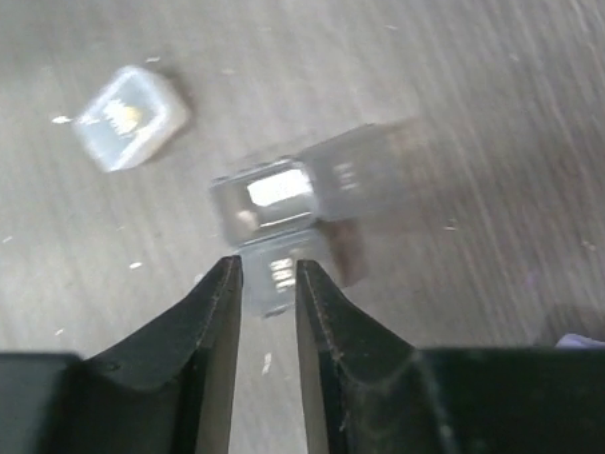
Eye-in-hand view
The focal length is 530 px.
> Which is nearer in depth, the point at x=521, y=192 or the point at x=159, y=301?
A) the point at x=521, y=192
B) the point at x=159, y=301
A
> Depth-wise, which is further back, the point at x=442, y=108 or the point at x=265, y=377?
A) the point at x=265, y=377
B) the point at x=442, y=108
A
> How long would a straight line from the point at x=582, y=271 to the point at x=398, y=381 be?
A) 35.1cm
B) 17.9cm
B
> Camera distance of the point at x=582, y=271?
A) 19.4cm
B) 12.4cm
A
